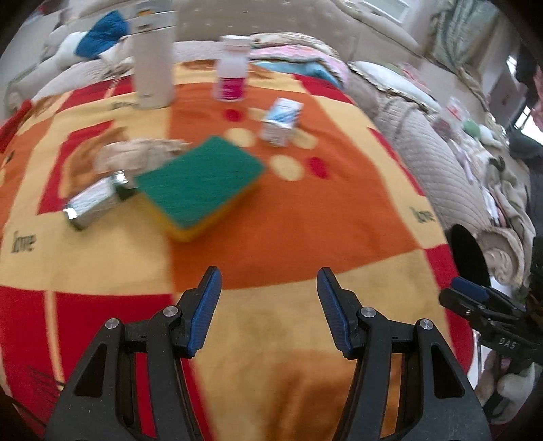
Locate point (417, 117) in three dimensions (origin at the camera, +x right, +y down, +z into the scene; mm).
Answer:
(829, -585, 842)

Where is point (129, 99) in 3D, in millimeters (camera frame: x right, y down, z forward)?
(-229, -202, 243)

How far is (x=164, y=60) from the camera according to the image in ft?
0.630

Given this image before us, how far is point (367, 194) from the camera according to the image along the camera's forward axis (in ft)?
0.733

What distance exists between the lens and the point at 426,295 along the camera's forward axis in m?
0.166

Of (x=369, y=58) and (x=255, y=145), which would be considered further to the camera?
(x=369, y=58)

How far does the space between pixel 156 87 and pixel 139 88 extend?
0.025 meters

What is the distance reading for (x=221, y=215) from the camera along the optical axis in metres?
0.173

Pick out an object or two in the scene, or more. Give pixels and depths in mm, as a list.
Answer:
- pink-labelled white jar (232, 70): 238 mm
- crumpled tissue (136, 156): 133 mm
- silver wrapper (92, 204): 132 mm
- tall white bottle (153, 61): 181 mm

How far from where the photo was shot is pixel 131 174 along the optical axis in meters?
0.137

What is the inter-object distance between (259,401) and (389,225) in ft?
0.695

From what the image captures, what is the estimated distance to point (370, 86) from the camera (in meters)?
1.041

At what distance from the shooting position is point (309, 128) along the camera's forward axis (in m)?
0.270

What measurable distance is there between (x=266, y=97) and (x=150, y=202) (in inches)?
10.88

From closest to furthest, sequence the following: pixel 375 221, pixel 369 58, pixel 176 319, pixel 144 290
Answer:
1. pixel 176 319
2. pixel 144 290
3. pixel 375 221
4. pixel 369 58

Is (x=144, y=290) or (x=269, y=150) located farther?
(x=269, y=150)

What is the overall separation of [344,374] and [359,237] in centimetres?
12.6

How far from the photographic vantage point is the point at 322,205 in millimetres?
203
